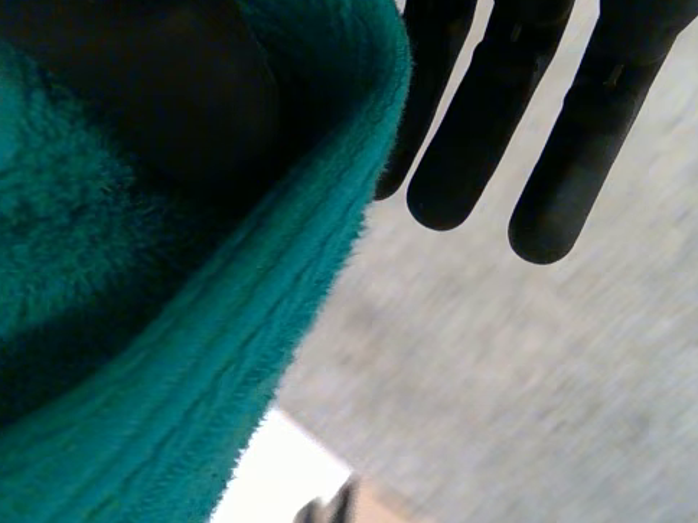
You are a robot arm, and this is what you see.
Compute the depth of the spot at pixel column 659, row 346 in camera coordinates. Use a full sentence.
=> In camera coordinates, the spot at pixel column 659, row 346 has a depth of 23.8 inches.
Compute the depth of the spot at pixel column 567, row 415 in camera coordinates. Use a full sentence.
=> In camera coordinates, the spot at pixel column 567, row 415 has a depth of 24.9 inches.
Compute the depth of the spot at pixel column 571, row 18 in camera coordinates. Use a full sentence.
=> In camera coordinates, the spot at pixel column 571, row 18 has a depth of 22.2 inches.
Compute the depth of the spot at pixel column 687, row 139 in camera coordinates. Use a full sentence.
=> In camera coordinates, the spot at pixel column 687, row 139 has a depth of 22.2 inches.
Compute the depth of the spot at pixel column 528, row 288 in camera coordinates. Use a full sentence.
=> In camera coordinates, the spot at pixel column 528, row 288 has a depth of 24.3 inches.
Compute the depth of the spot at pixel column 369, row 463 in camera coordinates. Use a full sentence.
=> In camera coordinates, the spot at pixel column 369, row 463 has a depth of 26.9 inches.
